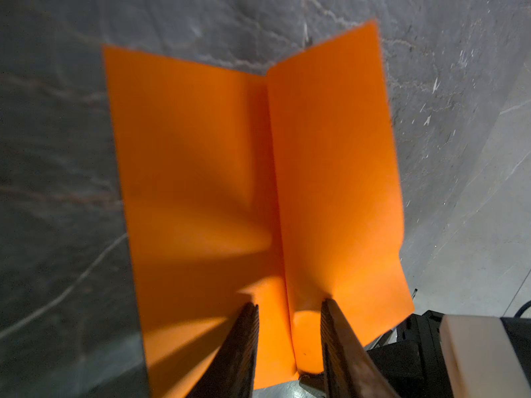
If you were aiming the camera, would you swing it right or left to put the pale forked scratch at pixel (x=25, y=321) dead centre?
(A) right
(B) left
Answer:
(B) left
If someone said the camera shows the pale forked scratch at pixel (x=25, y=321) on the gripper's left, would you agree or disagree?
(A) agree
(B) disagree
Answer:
(A) agree
